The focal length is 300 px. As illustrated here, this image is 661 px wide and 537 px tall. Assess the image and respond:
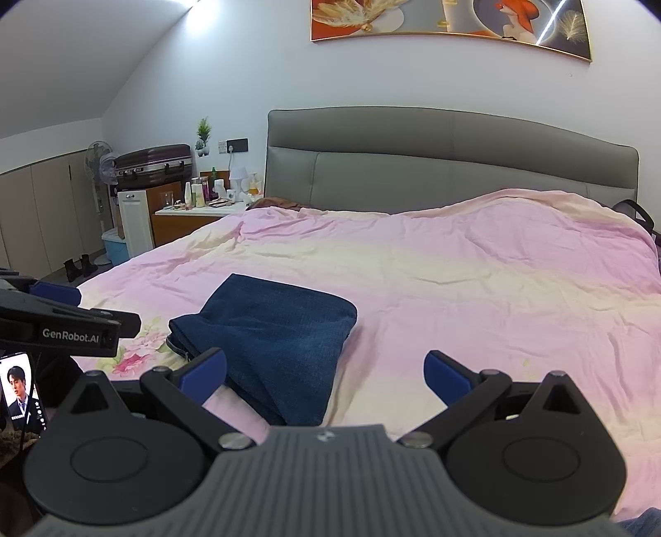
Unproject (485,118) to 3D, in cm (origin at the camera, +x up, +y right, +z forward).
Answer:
(68.0, 68.5, 108.7)

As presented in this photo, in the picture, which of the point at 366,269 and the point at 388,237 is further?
the point at 388,237

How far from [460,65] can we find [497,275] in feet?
3.642

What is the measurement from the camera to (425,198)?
1.215 m

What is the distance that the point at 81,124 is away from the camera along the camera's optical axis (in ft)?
6.746

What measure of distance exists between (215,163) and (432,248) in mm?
1608

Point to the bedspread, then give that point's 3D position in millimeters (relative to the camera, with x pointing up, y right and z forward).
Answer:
[475, 289], at (-28, 348, 666)

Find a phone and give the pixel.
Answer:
(23,393)

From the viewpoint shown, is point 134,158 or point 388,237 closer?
point 388,237

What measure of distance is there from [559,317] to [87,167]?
3.257 metres

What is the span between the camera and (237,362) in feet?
1.390

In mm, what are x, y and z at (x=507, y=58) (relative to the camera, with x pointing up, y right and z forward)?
(1044, 864, 1015)

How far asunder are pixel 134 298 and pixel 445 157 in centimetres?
124.8

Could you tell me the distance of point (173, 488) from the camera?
4.0 cm

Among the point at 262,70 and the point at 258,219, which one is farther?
the point at 262,70

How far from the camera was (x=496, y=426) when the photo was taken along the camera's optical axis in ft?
0.184

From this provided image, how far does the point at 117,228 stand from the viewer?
2.059m

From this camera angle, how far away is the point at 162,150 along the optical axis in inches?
67.31

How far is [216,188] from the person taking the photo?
72.47 inches
